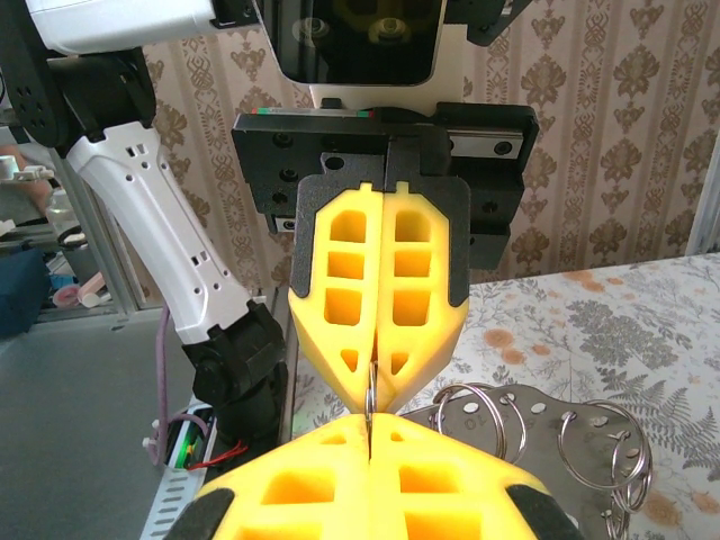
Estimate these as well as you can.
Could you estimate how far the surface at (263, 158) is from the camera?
14.9 cm
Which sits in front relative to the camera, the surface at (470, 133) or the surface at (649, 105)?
The surface at (470, 133)
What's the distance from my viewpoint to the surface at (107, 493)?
43.5 cm
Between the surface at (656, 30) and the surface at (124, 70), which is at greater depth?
The surface at (656, 30)
